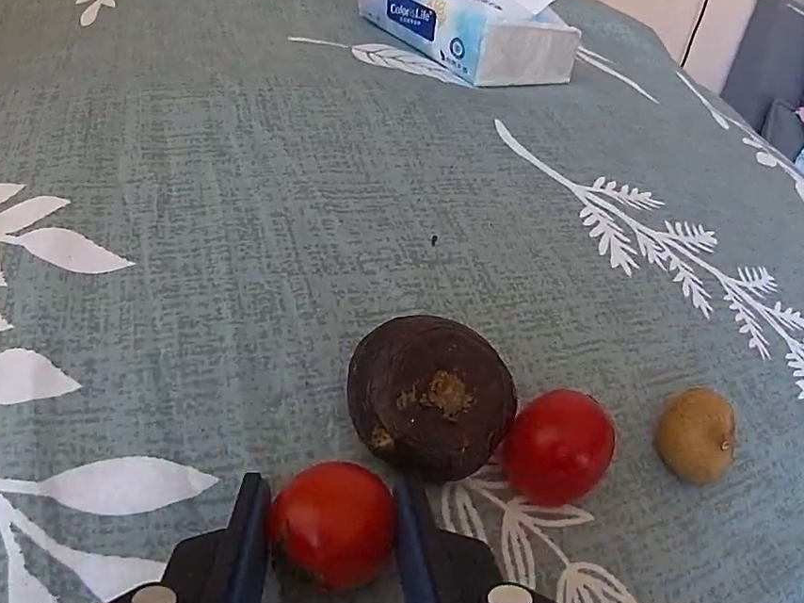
Prompt: If I'm facing the camera, should I look to my left or right of the dark purple fruit located at (428,389) to find the small tan fruit located at (695,432)?
[1] left
[2] right
Response: 1

Prompt: Is it a mistake to try to cover the tissue box located at (433,7) with a cloth cut exactly to the outline of the small tan fruit located at (695,432)?
[1] no
[2] yes
Response: 2

Prompt: Which would take more copies to span the length of a table: the tissue box located at (433,7) or the small tan fruit located at (695,432)?
[1] the small tan fruit
[2] the tissue box
Response: 1

Prompt: If the robot turned its wrist camera as little as possible so that the small tan fruit located at (695,432) just slipped out of view, would it turn right or left?
[1] left
[2] right
Response: 1

